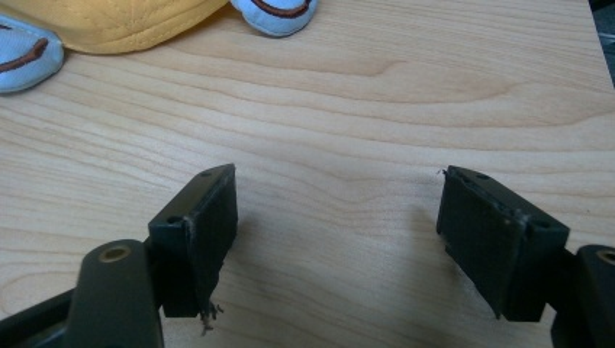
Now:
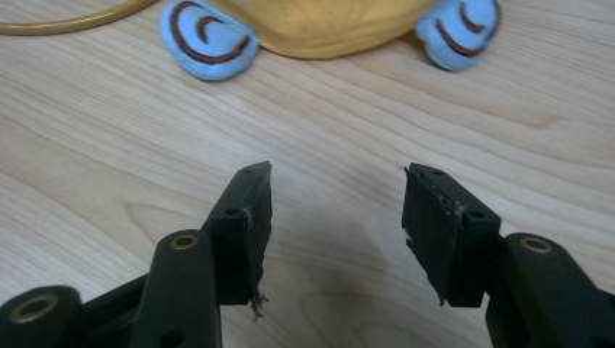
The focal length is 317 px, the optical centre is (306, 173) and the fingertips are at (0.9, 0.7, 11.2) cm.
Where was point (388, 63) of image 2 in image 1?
[213, 42]
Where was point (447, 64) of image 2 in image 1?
[271, 30]
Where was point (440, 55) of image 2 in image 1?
[259, 22]
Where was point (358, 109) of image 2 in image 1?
[177, 93]
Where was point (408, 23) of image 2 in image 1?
out of view
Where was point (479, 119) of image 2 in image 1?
[310, 79]
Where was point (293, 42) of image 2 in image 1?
[91, 36]
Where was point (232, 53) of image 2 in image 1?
[22, 58]
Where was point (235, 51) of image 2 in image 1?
[27, 56]
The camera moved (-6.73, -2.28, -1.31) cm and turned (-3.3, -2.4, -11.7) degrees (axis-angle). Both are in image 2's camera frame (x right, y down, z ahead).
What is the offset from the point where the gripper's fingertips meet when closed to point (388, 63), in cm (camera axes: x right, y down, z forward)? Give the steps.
In image 1: (213, 42)
Lens distortion: small
With the camera's turn undone = (213, 42) rotated by (3.3, 2.4, 11.7) degrees = (256, 6)
Parallax in x = 256 − 388 = -132 px
Pixels from centre = 256 − 306 = -50 px
Depth = (focal length × move right − pixels from centre × move ahead) / parallax = (317 × (-6.73) − (-50) × (-1.31)) / (-132) = (-2133.41 − 65.5) / (-132) = -2198.91 / (-132) = 16.7 cm
Right of the camera = (x − centre x) × depth / focal length = (388 − 306) × 16.7 / 317 = 4.3 cm
Down from the camera = (y − centre y) × depth / focal length = (63 − 173) × 16.7 / 317 = -5.8 cm
From the fingertips = (right, down, depth) − fingertips = (4.3, -5.8, 16.7) − (0.9, 0.7, 11.2) = (3.4, -6.5, 5.5) cm
Between the fingers? no
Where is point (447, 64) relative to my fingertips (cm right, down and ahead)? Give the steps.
In image 1: (271, 30)
Lens distortion: small
With the camera's turn undone = (271, 30) rotated by (3.3, 2.4, 11.7) degrees = (316, 5)
Parallax in x = 316 − 447 = -131 px
Pixels from centre = 316 − 306 = 10 px
Depth = (focal length × move right − pixels from centre × move ahead) / parallax = (317 × (-6.73) − 10 × (-1.31)) / (-131) = (-2133.41 − (-13.1)) / (-131) = -2120.31 / (-131) = 16.2 cm
Right of the camera = (x − centre x) × depth / focal length = (447 − 306) × 16.2 / 317 = 7.2 cm
Down from the camera = (y − centre y) × depth / focal length = (64 − 173) × 16.2 / 317 = -5.6 cm
From the fingertips = (right, down, depth) − fingertips = (7.2, -5.6, 16.2) − (0.9, 0.7, 11.2) = (6.3, -6.3, 5.0) cm
Between the fingers? no
